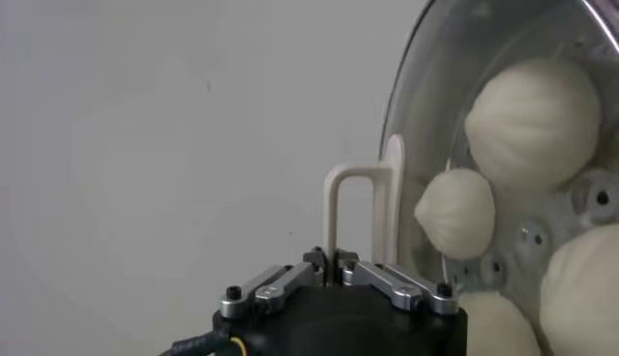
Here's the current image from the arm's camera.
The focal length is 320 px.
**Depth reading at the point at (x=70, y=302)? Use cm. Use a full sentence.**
From where the picture was taken, the point at (x=70, y=302) is about 52.3 centimetres away.

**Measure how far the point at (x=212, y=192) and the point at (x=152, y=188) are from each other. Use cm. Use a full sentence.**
The direct distance between the point at (x=212, y=192) and the point at (x=152, y=188) works out to 9.3 centimetres.

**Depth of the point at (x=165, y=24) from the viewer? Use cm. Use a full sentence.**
Judging by eye, the point at (x=165, y=24) is 45.6 centimetres from the camera.

